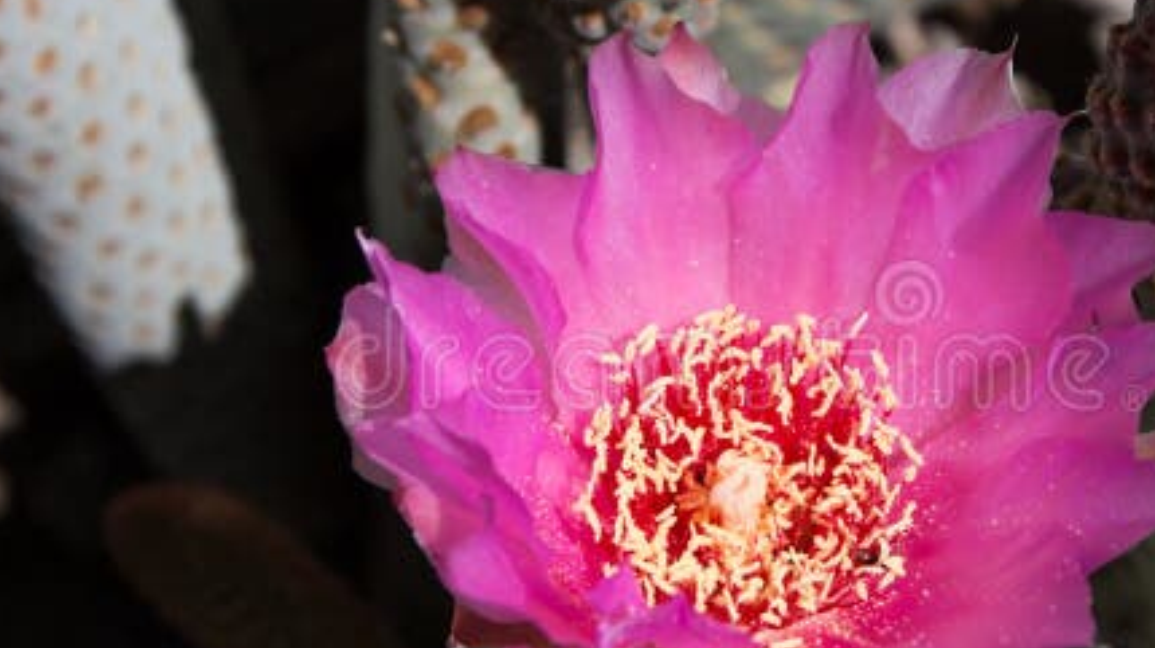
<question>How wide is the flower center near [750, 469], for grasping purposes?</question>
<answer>Looks like 28 millimeters.</answer>
